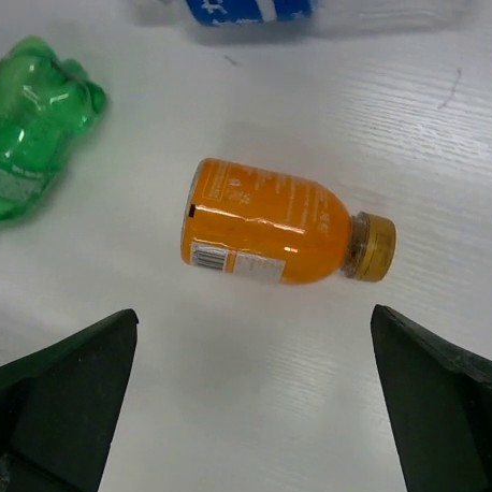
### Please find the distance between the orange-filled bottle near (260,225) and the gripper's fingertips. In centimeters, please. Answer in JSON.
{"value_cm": 7.7}

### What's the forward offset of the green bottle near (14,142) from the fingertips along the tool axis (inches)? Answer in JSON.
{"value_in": 5.4}

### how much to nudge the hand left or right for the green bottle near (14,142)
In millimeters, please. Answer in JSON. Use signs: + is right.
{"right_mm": -148}

